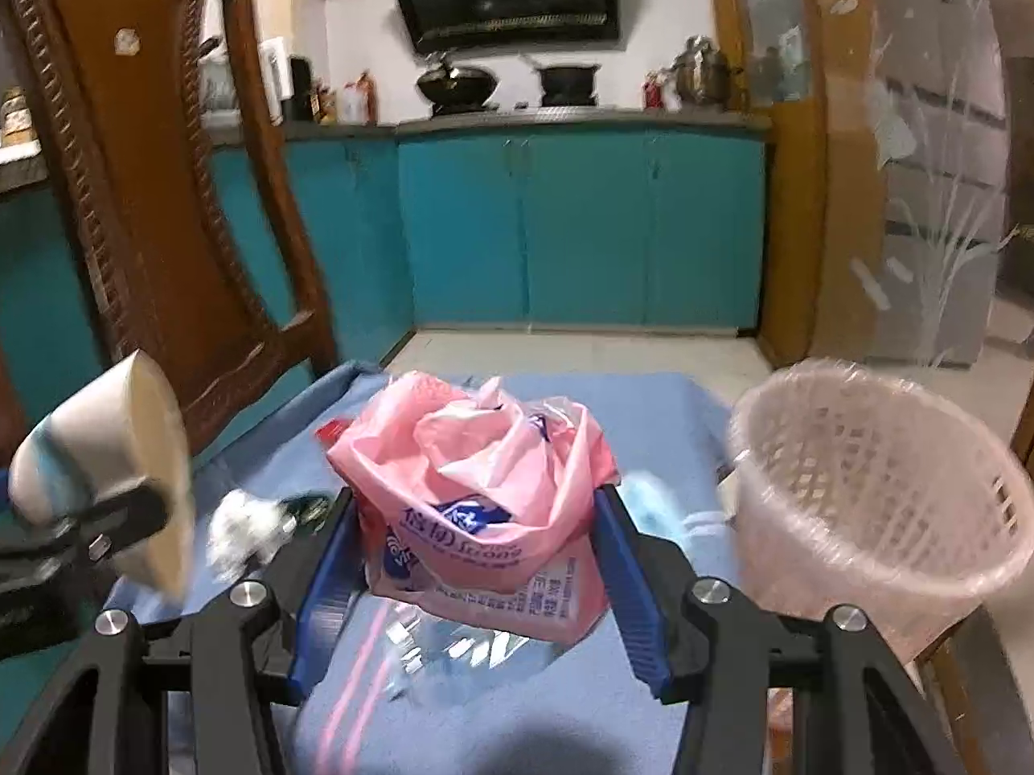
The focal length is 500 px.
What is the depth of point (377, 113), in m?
1.99
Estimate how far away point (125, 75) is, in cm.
27.1
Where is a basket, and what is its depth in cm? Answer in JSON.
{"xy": [880, 498], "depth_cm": 36.4}
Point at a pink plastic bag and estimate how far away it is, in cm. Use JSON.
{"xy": [473, 490], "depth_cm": 9.8}
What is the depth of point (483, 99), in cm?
165.6
